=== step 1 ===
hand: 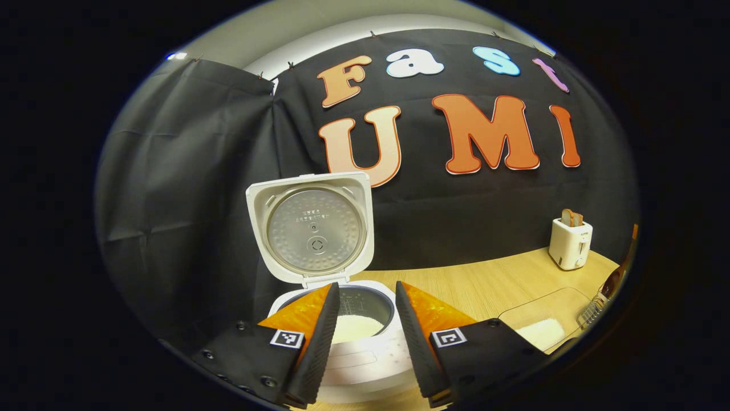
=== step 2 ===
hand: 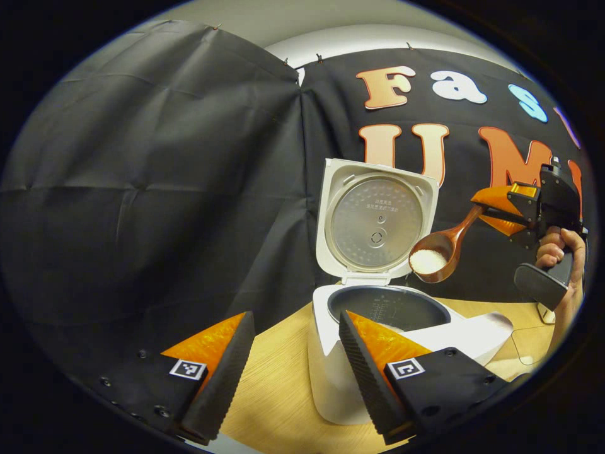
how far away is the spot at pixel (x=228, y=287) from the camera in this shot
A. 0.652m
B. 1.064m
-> A
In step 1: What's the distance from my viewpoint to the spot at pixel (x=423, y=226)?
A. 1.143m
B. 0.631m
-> B
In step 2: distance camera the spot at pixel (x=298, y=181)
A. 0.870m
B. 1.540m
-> A
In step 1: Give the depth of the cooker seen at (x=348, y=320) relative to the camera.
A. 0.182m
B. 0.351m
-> B
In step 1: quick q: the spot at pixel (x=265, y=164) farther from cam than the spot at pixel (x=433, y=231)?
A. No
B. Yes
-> B
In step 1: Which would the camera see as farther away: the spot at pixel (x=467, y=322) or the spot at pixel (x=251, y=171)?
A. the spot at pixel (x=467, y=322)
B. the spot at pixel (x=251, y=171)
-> B
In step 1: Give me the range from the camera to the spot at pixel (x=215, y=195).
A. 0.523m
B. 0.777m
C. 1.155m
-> A
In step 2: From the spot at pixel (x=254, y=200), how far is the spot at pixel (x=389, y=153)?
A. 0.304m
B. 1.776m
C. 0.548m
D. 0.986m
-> C
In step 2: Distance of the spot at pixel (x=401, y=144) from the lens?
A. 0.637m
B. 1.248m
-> A
